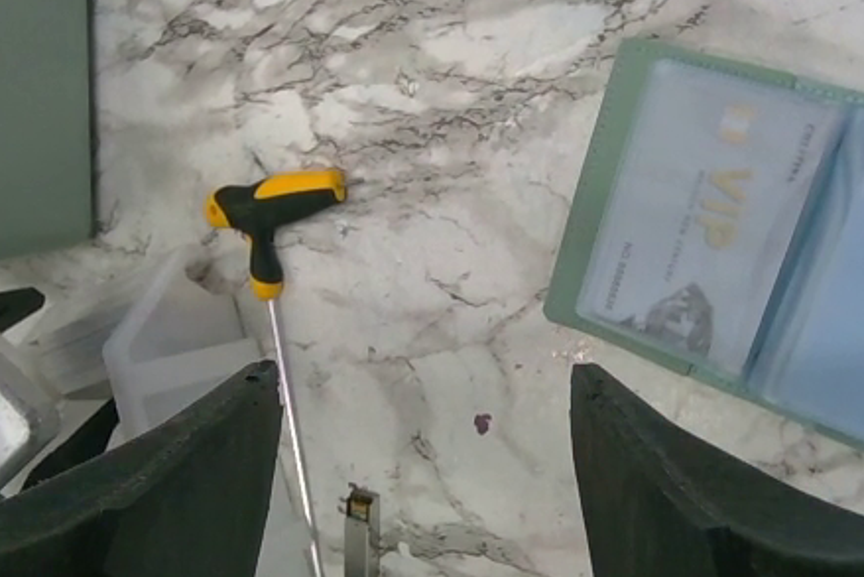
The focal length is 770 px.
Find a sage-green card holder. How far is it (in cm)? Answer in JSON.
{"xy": [851, 258], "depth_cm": 23.9}
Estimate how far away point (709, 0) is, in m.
0.253
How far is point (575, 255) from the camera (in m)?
0.282
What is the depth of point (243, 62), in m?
0.364
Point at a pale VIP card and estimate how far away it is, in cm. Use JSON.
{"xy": [725, 154], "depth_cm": 24.7}
